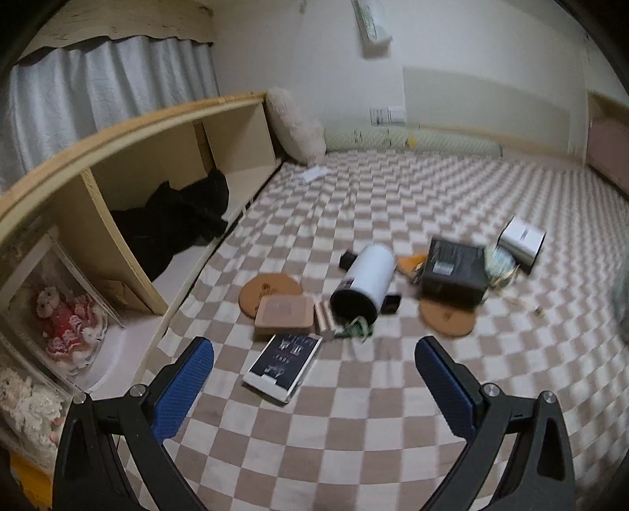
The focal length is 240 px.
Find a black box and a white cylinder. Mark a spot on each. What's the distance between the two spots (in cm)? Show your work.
Black box: at (455, 277), depth ≈ 30.3 cm
White cylinder: at (359, 295), depth ≈ 30.0 cm
Gap in the image plane ≈ 14.7 cm
Depth gap = 30.3 - 30.0 = 0.3 cm
Total distance = √(gap in the image plane² + depth gap²) = √(14.7² + 0.3²) = 14.7 cm
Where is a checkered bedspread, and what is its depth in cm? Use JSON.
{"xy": [363, 437], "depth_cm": 20.1}
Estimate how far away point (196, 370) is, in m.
0.090
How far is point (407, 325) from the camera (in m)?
0.313
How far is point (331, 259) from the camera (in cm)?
43.1
